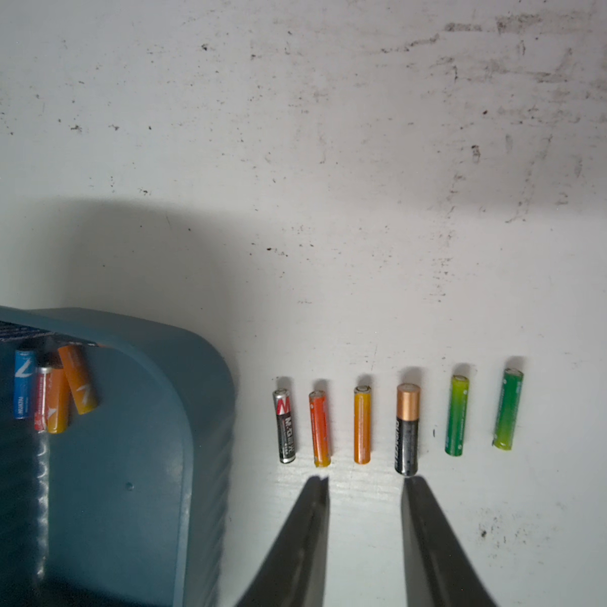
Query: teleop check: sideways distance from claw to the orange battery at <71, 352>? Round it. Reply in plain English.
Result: To line the gripper up with the orange battery at <71, 352>, it needs to move 18 cm to the left.
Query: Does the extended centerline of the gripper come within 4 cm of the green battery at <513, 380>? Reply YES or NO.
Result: NO.
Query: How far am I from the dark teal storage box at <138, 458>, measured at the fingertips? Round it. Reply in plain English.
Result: The Euclidean distance from the gripper fingertips to the dark teal storage box is 20 cm.
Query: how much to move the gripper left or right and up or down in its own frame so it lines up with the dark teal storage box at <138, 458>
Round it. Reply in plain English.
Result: To line the gripper up with the dark teal storage box at <138, 458> in its own frame, it should move 15 cm to the left and 10 cm down.
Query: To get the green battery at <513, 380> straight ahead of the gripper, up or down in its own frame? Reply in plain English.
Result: To aim directly at the green battery at <513, 380>, the end effector must shift, in its own frame, down.
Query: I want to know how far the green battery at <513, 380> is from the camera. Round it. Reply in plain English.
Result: Looking through the camera, the green battery at <513, 380> is about 19 cm away.
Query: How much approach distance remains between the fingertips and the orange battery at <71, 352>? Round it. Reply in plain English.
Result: The orange battery at <71, 352> lies ahead of the gripper tips, along the gripper axis, by 12 cm.
